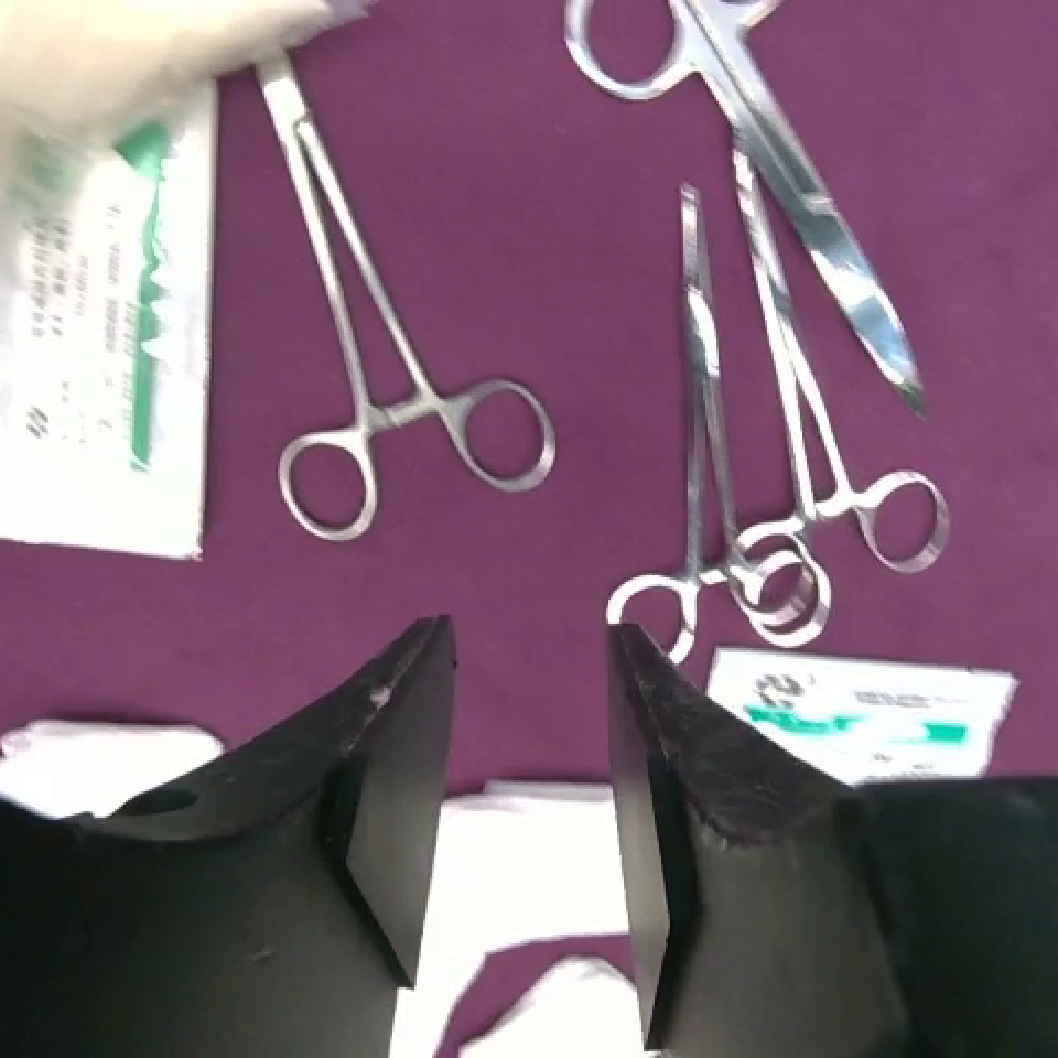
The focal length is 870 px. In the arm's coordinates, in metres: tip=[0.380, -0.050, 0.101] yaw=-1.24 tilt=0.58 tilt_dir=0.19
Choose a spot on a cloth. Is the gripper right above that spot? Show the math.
Cloth: at (1043, 166)
Where the gripper would land: (511, 504)
Gap right in the image ~ 0.132 m
Gap up in the image ~ 0.083 m
Image right, in the arm's axes = (cos(yaw), sin(yaw)) = (cos(-1.24), sin(-1.24)) = (0.325, -0.946)
Image up, in the arm's axes = (-sin(yaw), cos(yaw)) = (0.946, 0.325)
Move = gap right * image right + gap up * image up = 0.132 * (0.325, -0.946) + 0.083 * (0.946, 0.325) = (0.121, -0.098) m
New position = tip + move = (0.380, -0.050) + (0.121, -0.098) = (0.501, -0.148) m
Distance to move = sqrt(0.121**2 + (-0.098)**2) = 0.156 m
Lined up (within 0.02 m)? 0.156 >= 0.02, so no
